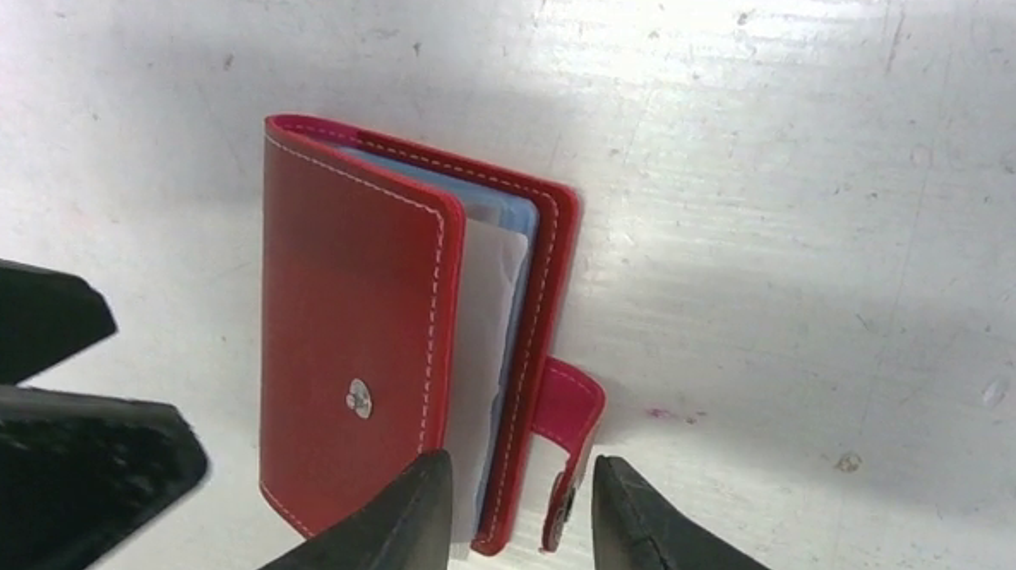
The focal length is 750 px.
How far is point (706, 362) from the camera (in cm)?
17.1
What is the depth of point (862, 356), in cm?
15.8
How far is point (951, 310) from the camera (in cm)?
14.8
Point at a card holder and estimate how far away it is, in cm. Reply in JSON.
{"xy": [370, 327], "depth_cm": 16.1}
